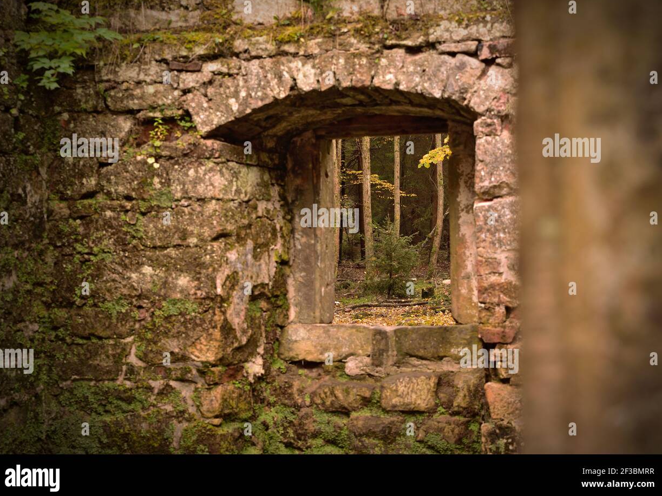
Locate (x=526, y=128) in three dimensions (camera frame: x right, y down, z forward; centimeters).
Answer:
(21, -13, 61)

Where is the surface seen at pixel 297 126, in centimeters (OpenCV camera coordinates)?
(-27, -98, 461)

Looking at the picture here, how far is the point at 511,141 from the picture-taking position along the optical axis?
3.68 m

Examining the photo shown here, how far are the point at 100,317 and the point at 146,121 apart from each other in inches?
56.0

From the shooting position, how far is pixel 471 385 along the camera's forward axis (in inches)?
167

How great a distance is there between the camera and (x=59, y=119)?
4.07m

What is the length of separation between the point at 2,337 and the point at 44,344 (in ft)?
1.09

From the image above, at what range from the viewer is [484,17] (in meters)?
3.67

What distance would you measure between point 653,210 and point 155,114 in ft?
12.7

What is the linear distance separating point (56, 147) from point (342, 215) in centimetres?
1182

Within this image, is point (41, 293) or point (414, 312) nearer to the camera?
point (41, 293)

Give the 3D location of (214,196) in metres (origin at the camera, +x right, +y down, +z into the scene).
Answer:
(-0.81, -0.36, 3.99)

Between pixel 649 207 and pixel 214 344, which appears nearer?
pixel 649 207

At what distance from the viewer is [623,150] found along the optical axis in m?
0.56

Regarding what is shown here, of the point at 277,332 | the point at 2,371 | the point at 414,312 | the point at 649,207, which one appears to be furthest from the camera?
the point at 414,312

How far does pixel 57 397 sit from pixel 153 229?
4.60 feet

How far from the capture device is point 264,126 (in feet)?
14.1

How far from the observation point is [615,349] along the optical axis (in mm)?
584

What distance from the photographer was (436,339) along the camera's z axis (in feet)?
14.3

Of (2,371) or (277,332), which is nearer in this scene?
(2,371)

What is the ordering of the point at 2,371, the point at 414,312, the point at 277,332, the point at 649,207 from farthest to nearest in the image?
the point at 414,312
the point at 277,332
the point at 2,371
the point at 649,207

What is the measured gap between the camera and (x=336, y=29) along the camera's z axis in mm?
3828

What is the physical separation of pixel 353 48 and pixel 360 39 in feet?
0.25
